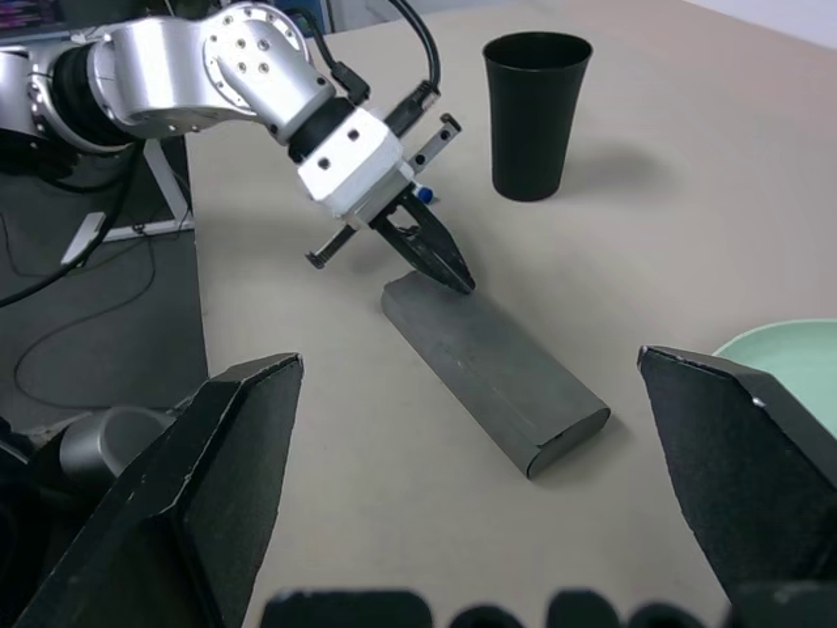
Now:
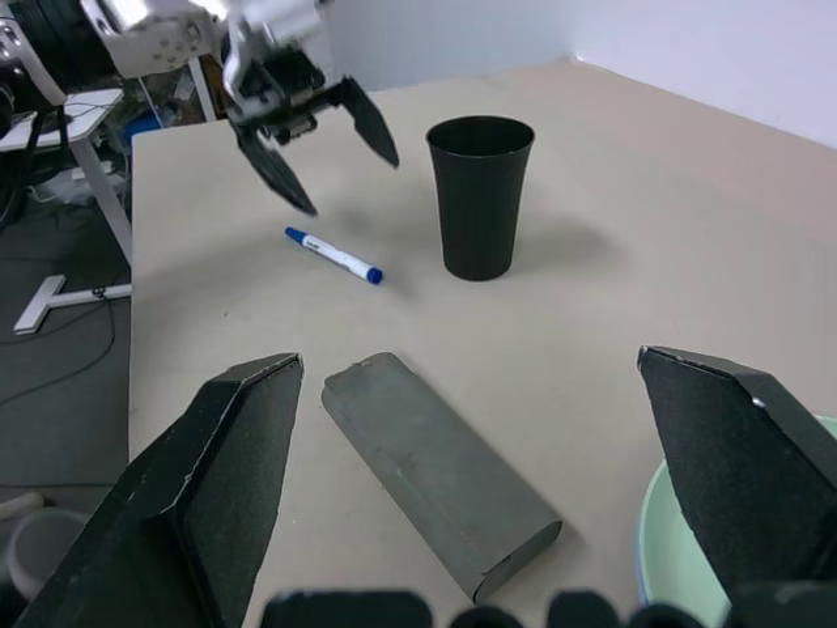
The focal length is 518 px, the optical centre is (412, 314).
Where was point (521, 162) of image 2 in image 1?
[577, 77]
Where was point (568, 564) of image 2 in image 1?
[613, 447]
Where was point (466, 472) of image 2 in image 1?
[520, 366]
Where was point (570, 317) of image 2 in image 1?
[618, 234]
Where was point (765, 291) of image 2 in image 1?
[818, 212]
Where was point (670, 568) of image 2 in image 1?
hidden
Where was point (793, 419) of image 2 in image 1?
on the gripper
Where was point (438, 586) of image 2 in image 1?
[494, 462]
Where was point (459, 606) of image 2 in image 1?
[513, 479]
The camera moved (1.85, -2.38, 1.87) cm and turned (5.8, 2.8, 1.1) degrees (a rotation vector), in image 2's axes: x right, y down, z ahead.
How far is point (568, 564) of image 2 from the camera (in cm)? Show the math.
Match in image 1: (613, 447)
Lens distortion: small
Corrected for the turn = (613, 447) rotated by (-5.8, -2.8, -1.1) degrees = (593, 498)
Parallax in y = 498 - 564 = -66 px
Pixels from centre = 498 - 314 = 184 px
Depth = (focal length * move down - pixels from centre * move ahead) / parallax = (518 * (-2.38) - 184 * 1.87) / (-66) = (-1232.84 - 344.08) / (-66) = -1576.92 / (-66) = 23.9 cm
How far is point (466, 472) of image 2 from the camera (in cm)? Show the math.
Match in image 1: (520, 366)
Lens distortion: small
Corrected for the turn = (520, 366) rotated by (-5.8, -2.8, -1.1) degrees = (497, 417)
Parallax in y = 417 - 472 = -55 px
Pixels from centre = 417 - 314 = 103 px
Depth = (focal length * move down - pixels from centre * move ahead) / parallax = (518 * (-2.38) - 103 * 1.87) / (-55) = (-1232.84 - 192.61) / (-55) = -1425.45 / (-55) = 25.9 cm
